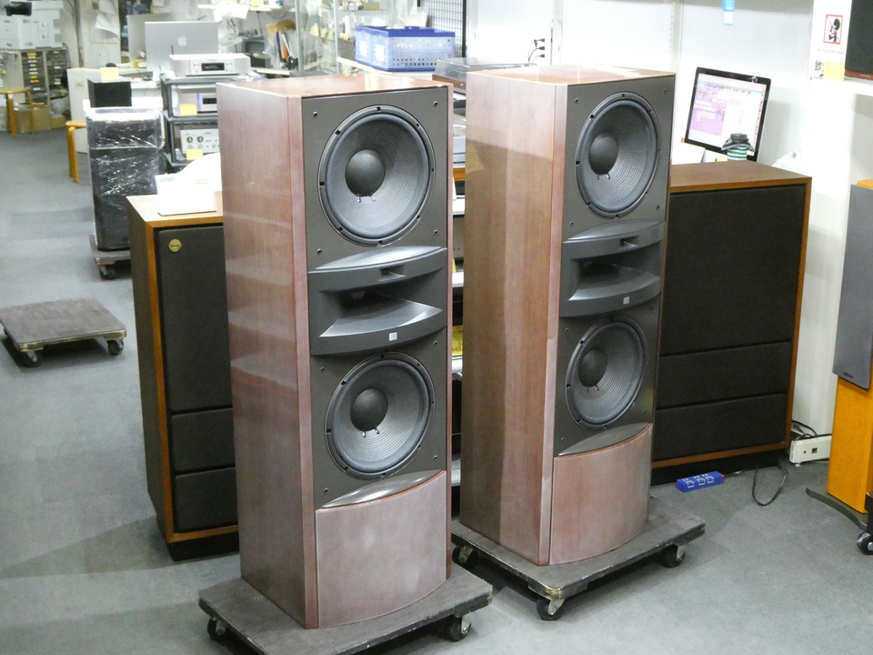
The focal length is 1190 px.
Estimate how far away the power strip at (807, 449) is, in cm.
407.7
